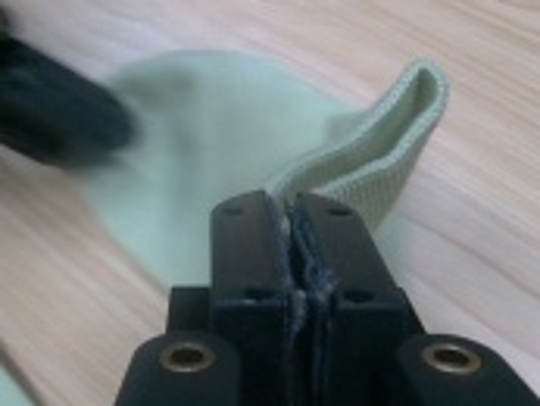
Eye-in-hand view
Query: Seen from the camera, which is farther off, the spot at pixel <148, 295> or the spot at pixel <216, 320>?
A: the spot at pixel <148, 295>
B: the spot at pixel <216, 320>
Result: A
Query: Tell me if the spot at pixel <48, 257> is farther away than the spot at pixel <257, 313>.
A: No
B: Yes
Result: B
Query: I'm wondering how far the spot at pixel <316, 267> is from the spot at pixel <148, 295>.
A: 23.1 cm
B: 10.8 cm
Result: B
